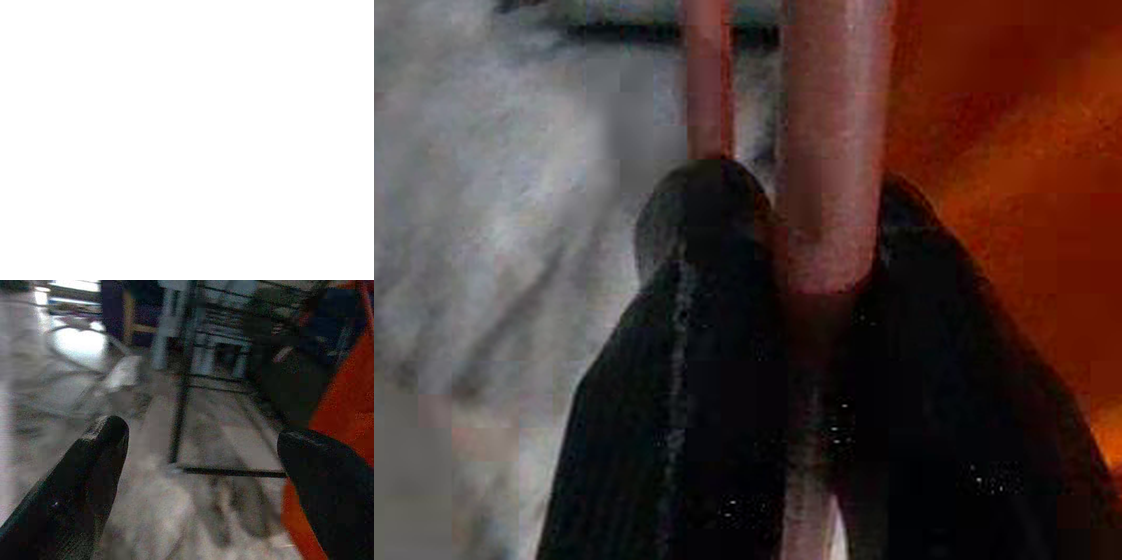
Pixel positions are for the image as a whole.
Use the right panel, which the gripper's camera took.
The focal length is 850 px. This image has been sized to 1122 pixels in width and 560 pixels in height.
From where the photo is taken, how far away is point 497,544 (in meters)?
0.706

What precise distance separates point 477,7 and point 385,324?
329 millimetres

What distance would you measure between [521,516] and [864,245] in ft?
2.291

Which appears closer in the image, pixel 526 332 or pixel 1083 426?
pixel 1083 426

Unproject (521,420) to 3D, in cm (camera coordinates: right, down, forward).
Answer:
(-19.1, 11.8, 73.1)

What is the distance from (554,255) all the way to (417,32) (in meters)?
0.275

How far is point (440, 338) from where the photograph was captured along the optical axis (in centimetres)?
74.2

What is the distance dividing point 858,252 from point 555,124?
0.771 metres

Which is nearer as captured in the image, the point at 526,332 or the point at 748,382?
the point at 748,382

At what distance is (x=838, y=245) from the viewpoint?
0.070 meters

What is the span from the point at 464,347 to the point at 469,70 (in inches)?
10.77

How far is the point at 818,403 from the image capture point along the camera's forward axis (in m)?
0.077

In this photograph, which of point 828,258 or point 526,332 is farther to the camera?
point 526,332

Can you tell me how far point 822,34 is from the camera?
0.203 feet

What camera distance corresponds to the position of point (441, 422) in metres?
0.725

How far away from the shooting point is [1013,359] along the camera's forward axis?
0.217ft

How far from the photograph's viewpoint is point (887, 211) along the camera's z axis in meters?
0.079

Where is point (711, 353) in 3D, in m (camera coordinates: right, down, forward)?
(-0.003, 0.005, 0.064)

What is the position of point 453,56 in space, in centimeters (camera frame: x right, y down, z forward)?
(-29.1, -22.1, 81.4)

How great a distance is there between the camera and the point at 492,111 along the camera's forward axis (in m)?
0.801

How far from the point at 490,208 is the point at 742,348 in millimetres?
751
